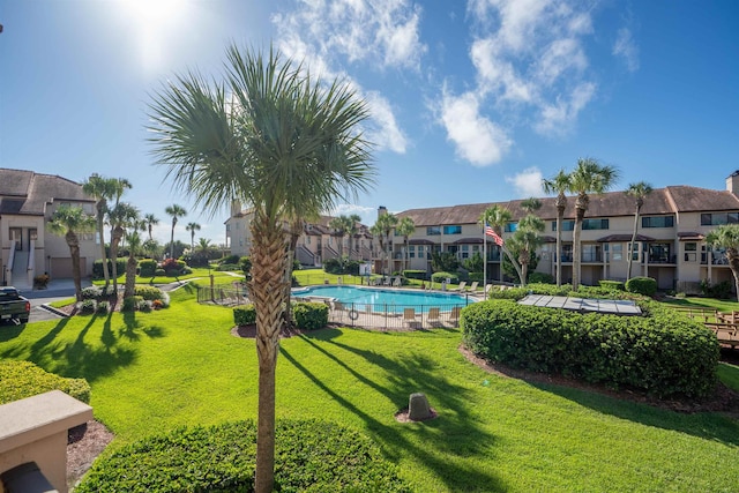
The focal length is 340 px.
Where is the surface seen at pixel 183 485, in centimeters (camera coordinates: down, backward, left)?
(305, -430, 238)

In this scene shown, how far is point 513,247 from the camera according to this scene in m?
29.9

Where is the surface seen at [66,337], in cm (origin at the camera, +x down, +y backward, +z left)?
(378, -1398, 1255)

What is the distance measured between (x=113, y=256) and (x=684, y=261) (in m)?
46.9

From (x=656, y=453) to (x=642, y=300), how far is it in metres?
9.91

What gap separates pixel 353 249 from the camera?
6675cm

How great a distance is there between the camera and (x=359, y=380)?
1049 centimetres

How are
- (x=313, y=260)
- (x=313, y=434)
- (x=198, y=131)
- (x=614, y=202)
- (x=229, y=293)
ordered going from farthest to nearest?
(x=313, y=260), (x=614, y=202), (x=229, y=293), (x=313, y=434), (x=198, y=131)

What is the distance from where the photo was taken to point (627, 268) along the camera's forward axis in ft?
112

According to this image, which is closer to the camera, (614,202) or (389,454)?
(389,454)

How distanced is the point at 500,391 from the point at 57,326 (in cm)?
1910

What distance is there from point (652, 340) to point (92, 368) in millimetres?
16767

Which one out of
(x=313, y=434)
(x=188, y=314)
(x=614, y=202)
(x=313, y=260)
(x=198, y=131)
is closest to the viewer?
(x=198, y=131)

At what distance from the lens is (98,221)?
23062 mm

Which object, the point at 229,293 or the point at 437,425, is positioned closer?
the point at 437,425

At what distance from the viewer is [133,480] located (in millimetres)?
4328

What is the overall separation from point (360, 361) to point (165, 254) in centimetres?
6105

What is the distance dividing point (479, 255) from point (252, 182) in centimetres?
3830

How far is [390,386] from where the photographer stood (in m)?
10.1

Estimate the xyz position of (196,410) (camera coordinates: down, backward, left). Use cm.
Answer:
(416, -856, 438)

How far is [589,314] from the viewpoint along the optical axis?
10781 millimetres

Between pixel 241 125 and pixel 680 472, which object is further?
pixel 680 472

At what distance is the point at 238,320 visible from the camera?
16.4 meters
